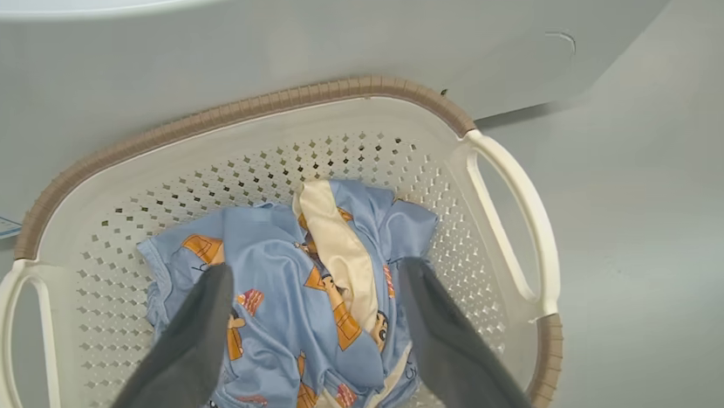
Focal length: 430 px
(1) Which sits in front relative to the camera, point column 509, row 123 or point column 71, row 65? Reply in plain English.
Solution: Of point column 509, row 123 and point column 71, row 65, the one in front from the camera's view is point column 71, row 65.
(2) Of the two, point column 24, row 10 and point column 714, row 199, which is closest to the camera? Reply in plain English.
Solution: Of point column 24, row 10 and point column 714, row 199, the one in front from the camera's view is point column 24, row 10.
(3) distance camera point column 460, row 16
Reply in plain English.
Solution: Measured from the camera, point column 460, row 16 is 0.251 metres away.
